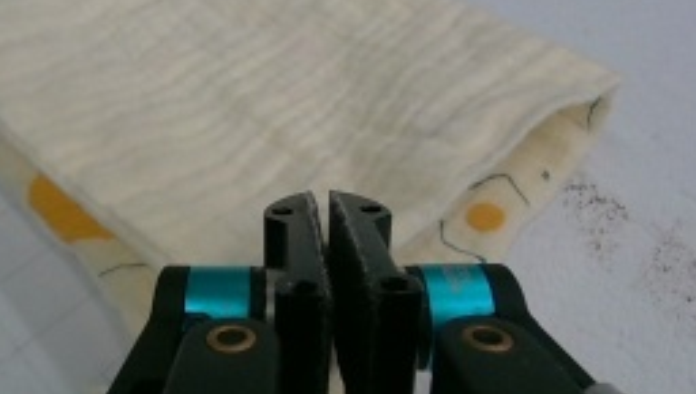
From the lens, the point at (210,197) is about 14 cm away.
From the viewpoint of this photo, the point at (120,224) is 14 cm away.
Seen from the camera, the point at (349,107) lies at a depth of 17 cm.
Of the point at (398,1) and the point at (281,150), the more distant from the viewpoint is the point at (398,1).
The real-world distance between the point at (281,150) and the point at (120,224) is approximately 5 cm.
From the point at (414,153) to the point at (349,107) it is 3 cm.
